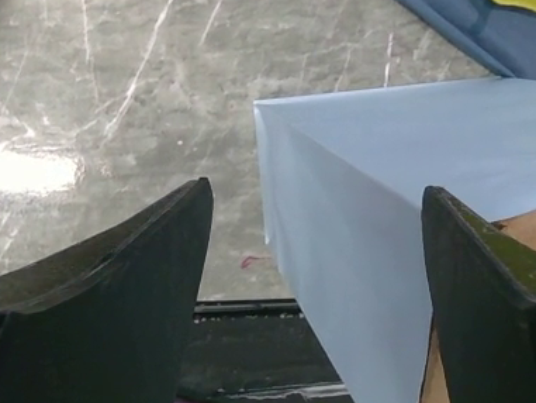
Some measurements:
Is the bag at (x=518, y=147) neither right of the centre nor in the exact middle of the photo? no
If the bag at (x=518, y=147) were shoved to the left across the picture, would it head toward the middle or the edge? the middle
